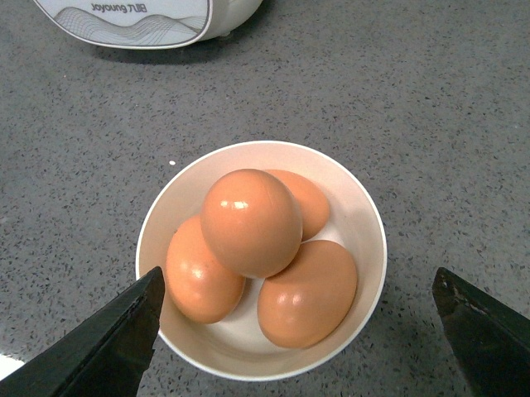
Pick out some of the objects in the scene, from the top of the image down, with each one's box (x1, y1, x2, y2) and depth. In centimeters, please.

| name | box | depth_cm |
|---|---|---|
| white Joyoung kitchen appliance | [35, 0, 263, 50] | 25.6 |
| white bowl | [136, 141, 387, 381] | 16.8 |
| brown egg | [200, 170, 302, 278] | 12.5 |
| brown egg | [266, 170, 330, 241] | 17.6 |
| brown egg | [165, 215, 245, 323] | 15.6 |
| brown egg | [258, 241, 357, 348] | 14.4 |

